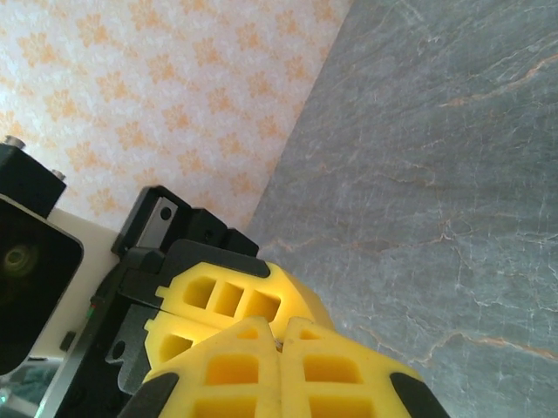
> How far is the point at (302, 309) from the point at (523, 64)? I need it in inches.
15
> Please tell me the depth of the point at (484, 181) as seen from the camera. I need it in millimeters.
330
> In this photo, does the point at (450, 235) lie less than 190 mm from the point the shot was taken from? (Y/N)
N
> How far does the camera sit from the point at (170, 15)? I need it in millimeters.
631
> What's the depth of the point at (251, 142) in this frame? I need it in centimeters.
76
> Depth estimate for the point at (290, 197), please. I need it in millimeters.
632
